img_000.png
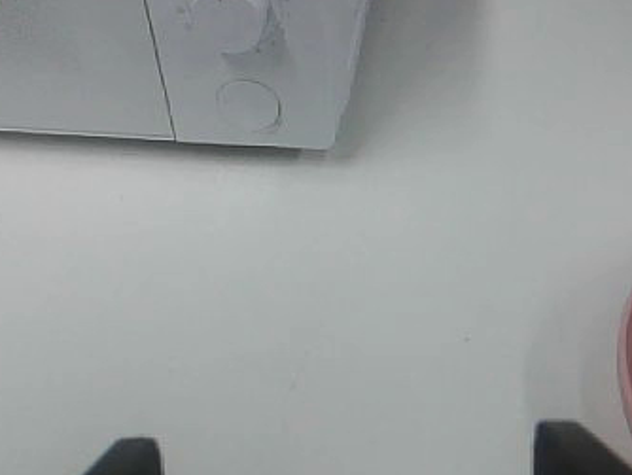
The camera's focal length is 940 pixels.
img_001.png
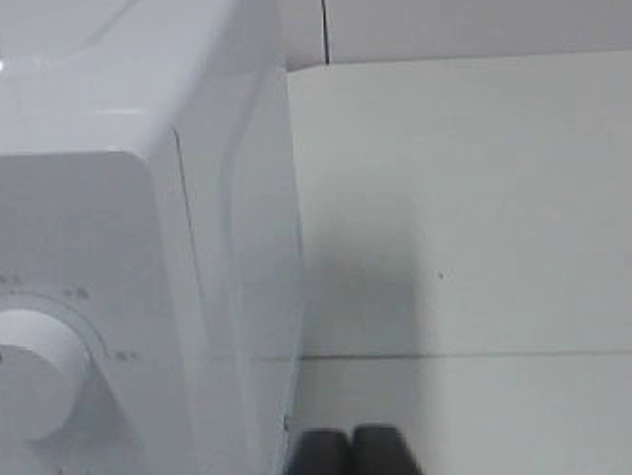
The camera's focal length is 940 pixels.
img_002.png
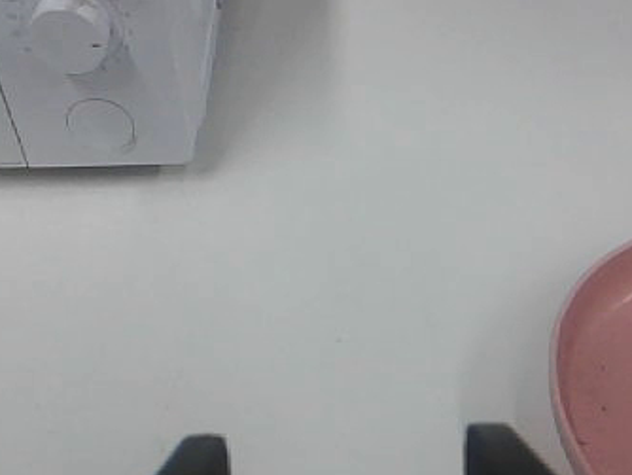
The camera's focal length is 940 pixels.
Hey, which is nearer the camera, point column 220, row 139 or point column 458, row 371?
point column 458, row 371
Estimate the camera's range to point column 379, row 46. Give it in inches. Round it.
25
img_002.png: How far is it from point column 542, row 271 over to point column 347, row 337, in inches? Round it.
4
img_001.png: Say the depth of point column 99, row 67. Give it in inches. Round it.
12
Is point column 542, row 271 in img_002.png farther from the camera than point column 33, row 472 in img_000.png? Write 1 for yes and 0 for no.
1
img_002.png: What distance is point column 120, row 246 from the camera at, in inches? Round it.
20
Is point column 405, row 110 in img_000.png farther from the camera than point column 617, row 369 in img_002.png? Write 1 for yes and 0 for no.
1
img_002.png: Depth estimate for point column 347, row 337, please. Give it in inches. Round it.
18
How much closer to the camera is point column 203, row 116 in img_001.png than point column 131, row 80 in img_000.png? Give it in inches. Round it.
8
